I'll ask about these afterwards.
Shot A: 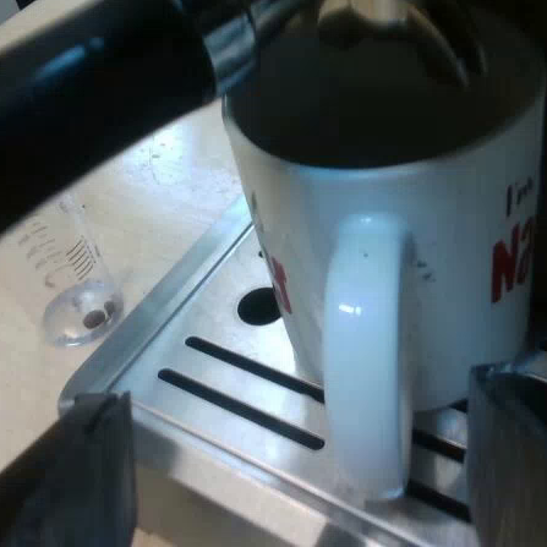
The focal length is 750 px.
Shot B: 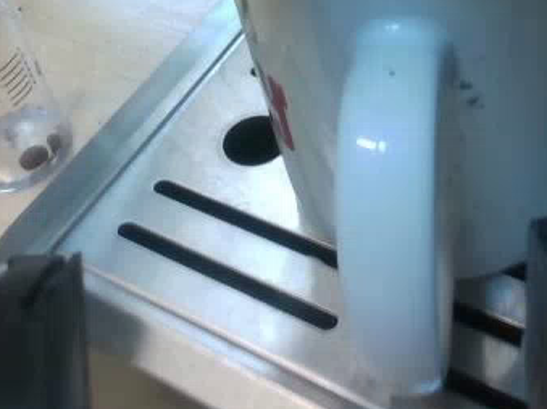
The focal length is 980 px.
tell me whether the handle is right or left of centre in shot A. Right.
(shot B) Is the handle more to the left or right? Right.
